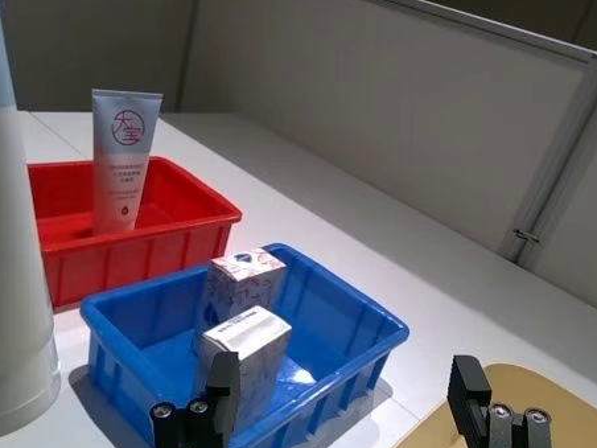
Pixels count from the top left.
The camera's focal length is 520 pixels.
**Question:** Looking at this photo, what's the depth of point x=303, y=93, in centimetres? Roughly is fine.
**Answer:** 110 centimetres

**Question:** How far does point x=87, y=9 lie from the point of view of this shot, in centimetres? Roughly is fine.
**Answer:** 117 centimetres

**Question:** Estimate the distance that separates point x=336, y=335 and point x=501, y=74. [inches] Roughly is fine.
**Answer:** 21 inches

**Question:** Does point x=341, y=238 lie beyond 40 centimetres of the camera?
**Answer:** yes

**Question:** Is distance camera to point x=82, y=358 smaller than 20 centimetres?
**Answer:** no

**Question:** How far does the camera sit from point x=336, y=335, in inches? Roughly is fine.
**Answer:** 21 inches

